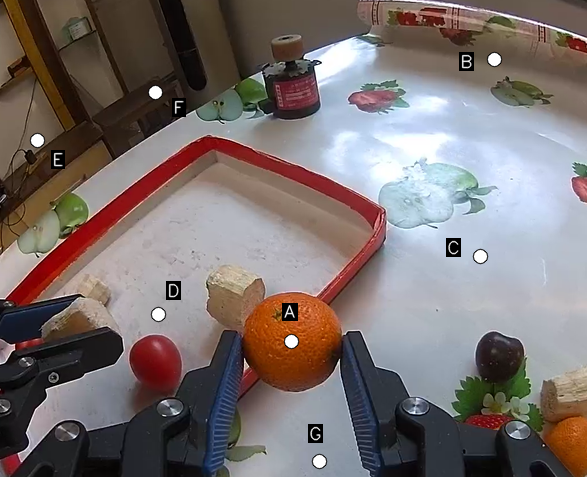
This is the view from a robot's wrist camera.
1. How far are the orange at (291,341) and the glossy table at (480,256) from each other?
16.9 centimeters
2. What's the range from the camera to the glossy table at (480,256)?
21.8 centimeters
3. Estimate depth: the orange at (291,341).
11.1 centimeters
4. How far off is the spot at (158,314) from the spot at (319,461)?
14.6 centimeters
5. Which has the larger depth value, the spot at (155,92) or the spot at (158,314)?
the spot at (155,92)
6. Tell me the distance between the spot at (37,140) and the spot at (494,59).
218.0 centimeters
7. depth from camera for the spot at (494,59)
41.8 centimeters
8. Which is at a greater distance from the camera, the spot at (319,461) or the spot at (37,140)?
the spot at (37,140)
